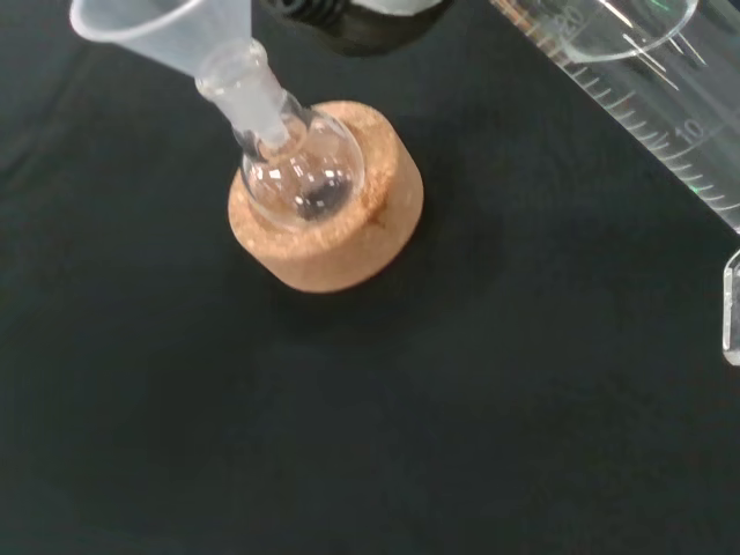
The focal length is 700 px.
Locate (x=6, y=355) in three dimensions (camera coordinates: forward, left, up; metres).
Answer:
(0.361, 0.186, -0.039)

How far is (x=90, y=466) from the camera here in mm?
306

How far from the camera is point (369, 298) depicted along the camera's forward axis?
288mm

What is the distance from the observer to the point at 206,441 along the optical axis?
288mm

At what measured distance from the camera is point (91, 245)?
1.230 feet

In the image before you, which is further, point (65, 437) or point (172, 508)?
point (65, 437)

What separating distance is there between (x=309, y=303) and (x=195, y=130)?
5.69 inches

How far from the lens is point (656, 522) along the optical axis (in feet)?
0.685

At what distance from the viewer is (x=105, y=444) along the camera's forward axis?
30.8 centimetres

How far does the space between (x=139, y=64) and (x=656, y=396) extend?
36.1cm

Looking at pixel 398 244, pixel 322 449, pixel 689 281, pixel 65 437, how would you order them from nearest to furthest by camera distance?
pixel 689 281 → pixel 322 449 → pixel 398 244 → pixel 65 437

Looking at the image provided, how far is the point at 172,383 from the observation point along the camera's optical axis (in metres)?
0.309

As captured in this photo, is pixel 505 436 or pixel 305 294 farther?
pixel 305 294

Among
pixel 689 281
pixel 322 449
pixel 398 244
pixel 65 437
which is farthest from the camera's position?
pixel 65 437

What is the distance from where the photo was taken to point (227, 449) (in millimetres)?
282

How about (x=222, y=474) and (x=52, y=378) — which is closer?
(x=222, y=474)

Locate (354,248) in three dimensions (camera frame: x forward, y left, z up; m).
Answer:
(0.277, 0.007, 0.012)

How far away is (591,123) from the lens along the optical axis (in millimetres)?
284

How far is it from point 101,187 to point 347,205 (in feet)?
0.619

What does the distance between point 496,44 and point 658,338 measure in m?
0.162

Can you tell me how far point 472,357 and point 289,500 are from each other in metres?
0.085

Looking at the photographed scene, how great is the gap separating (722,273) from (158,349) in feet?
0.760

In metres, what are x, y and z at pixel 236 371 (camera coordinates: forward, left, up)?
(0.298, 0.058, -0.039)
